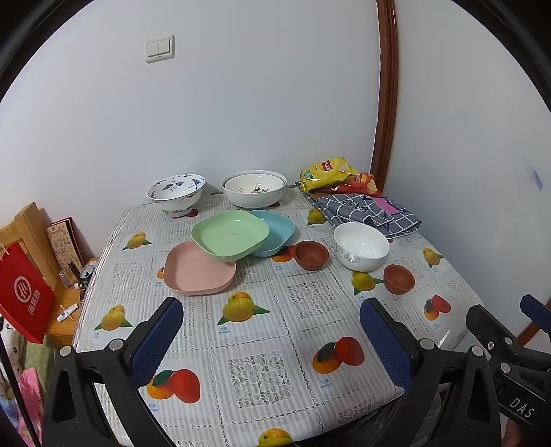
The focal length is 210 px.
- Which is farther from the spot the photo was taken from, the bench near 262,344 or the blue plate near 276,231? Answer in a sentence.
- Of the two, the bench near 262,344 and the blue plate near 276,231, the farther is the blue plate.
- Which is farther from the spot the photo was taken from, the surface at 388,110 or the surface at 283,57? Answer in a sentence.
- Of the two, the surface at 388,110 and the surface at 283,57, the farther is the surface at 388,110.
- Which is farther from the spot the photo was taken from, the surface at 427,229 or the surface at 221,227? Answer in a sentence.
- Of the two, the surface at 427,229 and the surface at 221,227, the farther is the surface at 427,229.
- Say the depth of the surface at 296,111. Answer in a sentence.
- The distance between the lens and the surface at 296,111 is 612 mm.
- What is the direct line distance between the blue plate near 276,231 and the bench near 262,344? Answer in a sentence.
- In the real scene, the blue plate near 276,231 and the bench near 262,344 are separated by 279 mm, point to point.
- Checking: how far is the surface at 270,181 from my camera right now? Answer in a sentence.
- In this image, the depth of the surface at 270,181 is roughly 670 mm.
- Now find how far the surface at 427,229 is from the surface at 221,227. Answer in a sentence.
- From the surface at 221,227 to the surface at 427,229 it is 687 mm.
